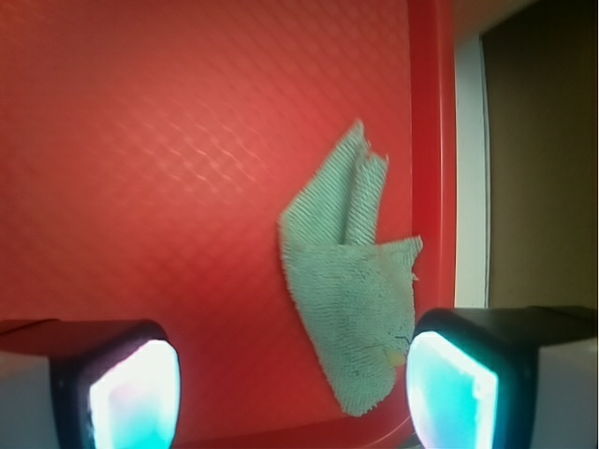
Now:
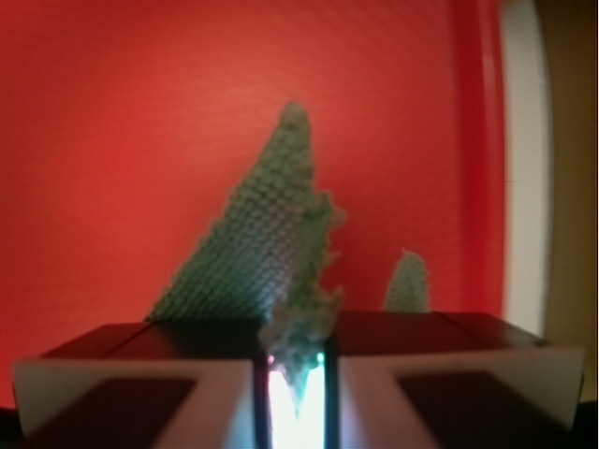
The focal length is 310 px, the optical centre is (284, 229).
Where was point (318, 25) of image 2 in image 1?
[267, 23]
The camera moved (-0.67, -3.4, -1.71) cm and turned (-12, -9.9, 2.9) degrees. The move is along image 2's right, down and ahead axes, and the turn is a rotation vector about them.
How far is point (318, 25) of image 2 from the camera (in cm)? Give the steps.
Match in image 1: (267, 23)
Lens distortion: too large to triangulate
Depth by eye ≈ 13.8 cm
